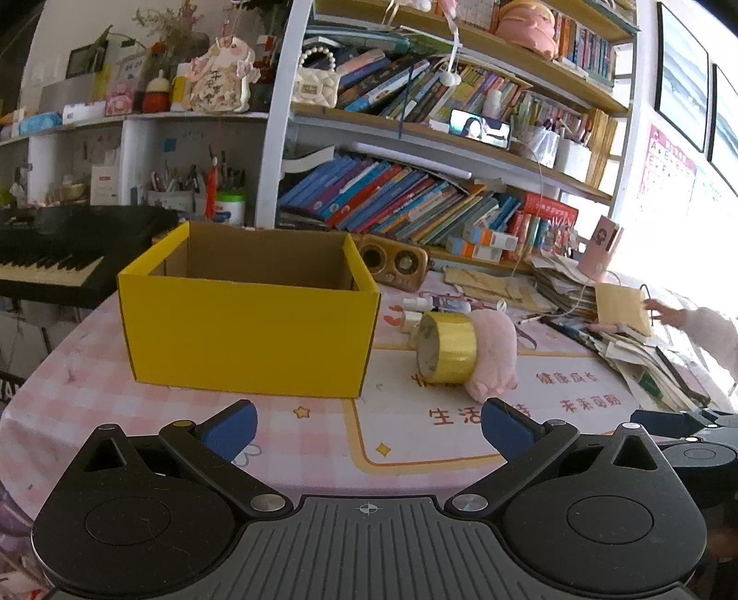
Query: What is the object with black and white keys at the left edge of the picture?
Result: It is a piano-style keyboard.
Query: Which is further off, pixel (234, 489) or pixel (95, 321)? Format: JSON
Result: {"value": "pixel (95, 321)"}
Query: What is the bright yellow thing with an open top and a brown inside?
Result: An open cardboard box
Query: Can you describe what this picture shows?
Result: A black two-fingered gripper faces a cluttered table with a pink checked cover, an open yellow box and a pink plush toy, with crowded bookshelves behind.
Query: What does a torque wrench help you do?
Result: It helps you tighten a bolt or nut to a specific torque.
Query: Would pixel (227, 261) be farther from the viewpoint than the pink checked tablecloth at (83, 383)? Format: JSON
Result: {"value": true}
